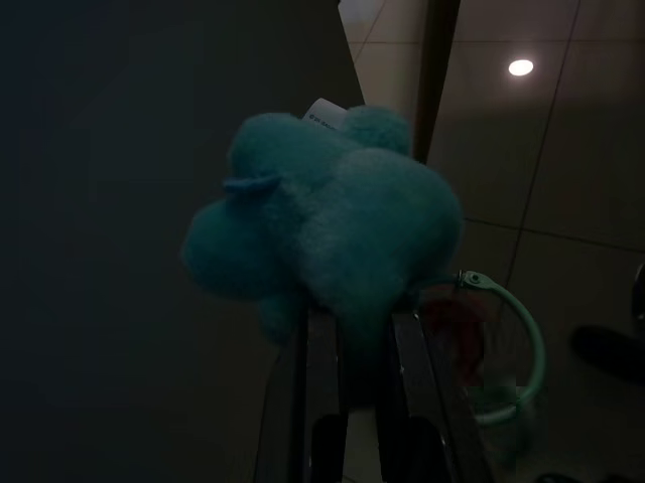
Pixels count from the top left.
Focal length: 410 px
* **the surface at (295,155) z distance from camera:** 11.0 centimetres
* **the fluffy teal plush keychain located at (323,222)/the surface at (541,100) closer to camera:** the fluffy teal plush keychain located at (323,222)
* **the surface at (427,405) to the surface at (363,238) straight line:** 3.6 centimetres
